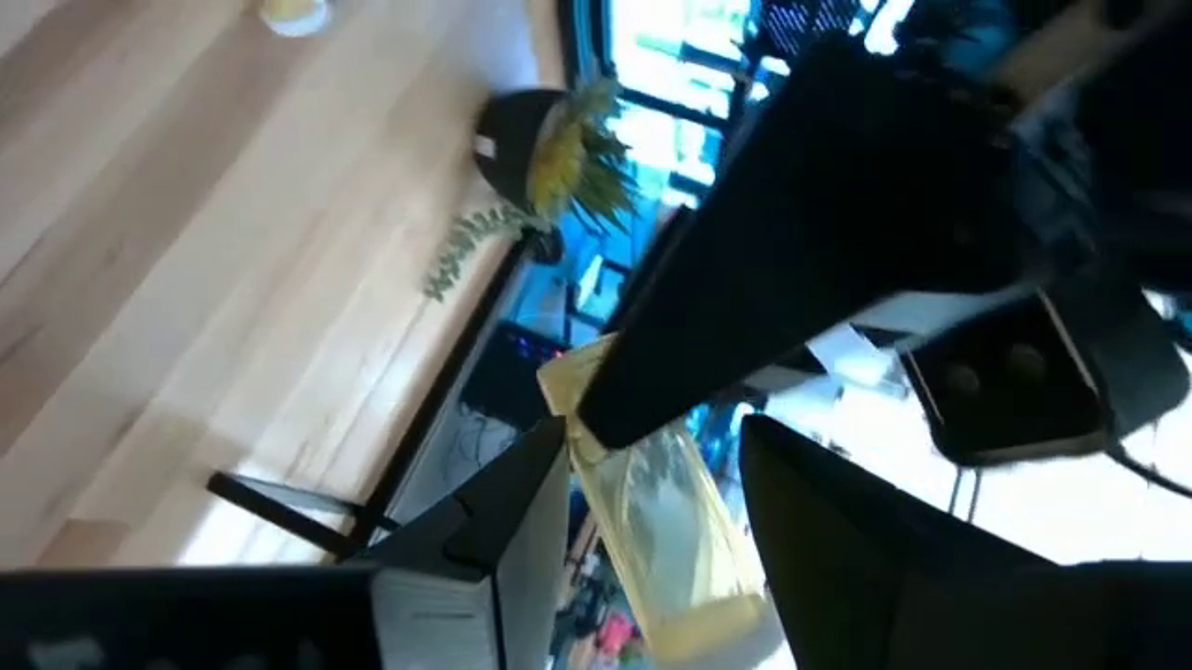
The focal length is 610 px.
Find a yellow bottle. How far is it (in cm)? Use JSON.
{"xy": [690, 576], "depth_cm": 11.5}
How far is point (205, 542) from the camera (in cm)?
35.7
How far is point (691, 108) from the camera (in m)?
3.419
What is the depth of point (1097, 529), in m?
2.589
